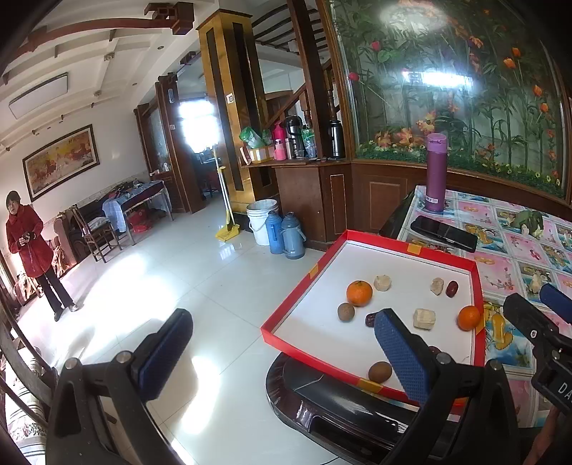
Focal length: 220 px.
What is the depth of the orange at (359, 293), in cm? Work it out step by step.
Real span ≈ 3.4 cm
Edge pixels: (359, 280), (359, 306)
Apparent span = 306 - 280 = 26 px
Depth = focal length * real span / apparent span = 220 * 3.4 / 26 = 28.8 cm
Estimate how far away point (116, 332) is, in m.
1.300
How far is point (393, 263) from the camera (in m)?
0.346
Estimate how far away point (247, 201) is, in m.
2.266
